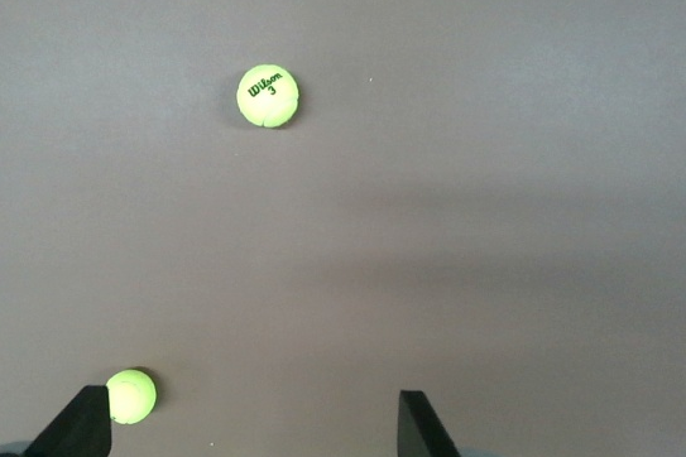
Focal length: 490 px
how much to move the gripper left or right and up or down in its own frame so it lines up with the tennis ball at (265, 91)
1.1 centimeters to the left / 18.1 centimeters up
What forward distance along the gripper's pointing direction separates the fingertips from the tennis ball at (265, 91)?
37.6 centimeters
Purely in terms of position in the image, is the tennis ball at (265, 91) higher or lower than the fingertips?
higher
